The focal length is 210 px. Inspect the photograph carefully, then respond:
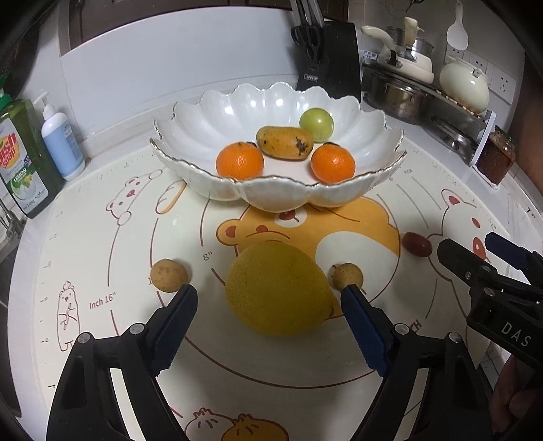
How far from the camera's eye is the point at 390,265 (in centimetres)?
16.1

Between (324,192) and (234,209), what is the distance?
0.096 m

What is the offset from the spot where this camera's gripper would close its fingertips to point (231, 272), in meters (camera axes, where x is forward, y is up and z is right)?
(-0.021, 0.012, -0.020)

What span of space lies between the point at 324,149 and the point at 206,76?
33.9cm

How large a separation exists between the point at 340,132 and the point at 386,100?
1.073 ft

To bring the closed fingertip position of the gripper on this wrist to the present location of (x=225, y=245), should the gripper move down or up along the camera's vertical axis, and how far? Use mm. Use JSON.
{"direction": "up", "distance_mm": 22}

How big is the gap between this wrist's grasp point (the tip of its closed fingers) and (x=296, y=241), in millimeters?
58

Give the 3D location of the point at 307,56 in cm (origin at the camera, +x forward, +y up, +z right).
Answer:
(33.7, 38.4, 8.6)

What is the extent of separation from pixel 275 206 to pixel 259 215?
49 millimetres

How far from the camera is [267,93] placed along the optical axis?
0.292 meters

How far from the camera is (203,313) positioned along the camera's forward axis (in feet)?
0.445

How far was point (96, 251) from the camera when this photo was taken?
16.3 cm

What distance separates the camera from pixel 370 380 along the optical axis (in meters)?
0.102

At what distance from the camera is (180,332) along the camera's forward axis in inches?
3.35

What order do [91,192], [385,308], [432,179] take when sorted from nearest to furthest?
[385,308] < [91,192] < [432,179]

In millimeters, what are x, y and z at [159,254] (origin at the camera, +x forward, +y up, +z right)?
(165, -22, -96)

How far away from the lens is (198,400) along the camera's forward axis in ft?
0.313

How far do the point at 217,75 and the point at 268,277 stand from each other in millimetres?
448

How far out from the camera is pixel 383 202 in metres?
0.212

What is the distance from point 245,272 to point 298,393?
0.286ft

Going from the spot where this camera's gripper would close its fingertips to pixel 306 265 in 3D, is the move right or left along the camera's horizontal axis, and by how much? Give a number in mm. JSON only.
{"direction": "right", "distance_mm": 19}

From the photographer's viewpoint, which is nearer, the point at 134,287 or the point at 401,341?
the point at 401,341

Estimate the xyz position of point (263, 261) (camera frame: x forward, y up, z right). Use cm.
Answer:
(10.4, -1.6, -0.3)

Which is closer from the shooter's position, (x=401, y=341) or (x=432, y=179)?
(x=401, y=341)

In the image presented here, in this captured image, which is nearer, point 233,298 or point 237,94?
point 233,298

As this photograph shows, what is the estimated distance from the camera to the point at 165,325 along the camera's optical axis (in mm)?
74

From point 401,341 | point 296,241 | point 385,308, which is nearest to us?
point 401,341
